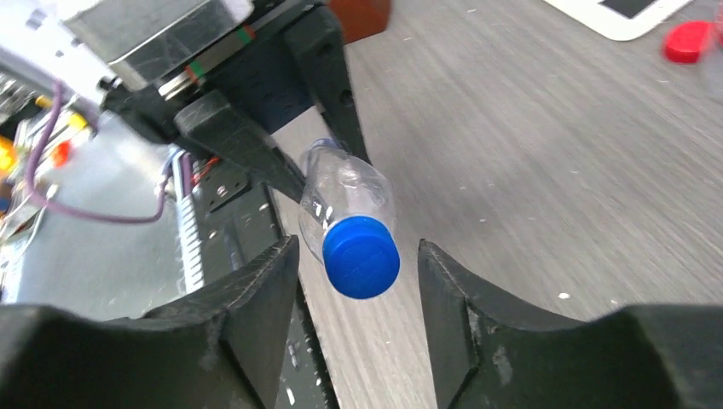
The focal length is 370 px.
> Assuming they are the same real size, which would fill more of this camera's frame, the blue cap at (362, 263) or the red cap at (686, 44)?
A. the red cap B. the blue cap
B
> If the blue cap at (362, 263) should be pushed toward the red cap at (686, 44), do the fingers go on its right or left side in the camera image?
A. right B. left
B
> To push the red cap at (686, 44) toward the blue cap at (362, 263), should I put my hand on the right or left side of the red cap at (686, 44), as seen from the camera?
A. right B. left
A
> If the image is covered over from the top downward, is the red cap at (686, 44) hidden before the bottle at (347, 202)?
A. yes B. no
A
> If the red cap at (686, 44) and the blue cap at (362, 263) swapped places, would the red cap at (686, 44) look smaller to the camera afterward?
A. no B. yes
A
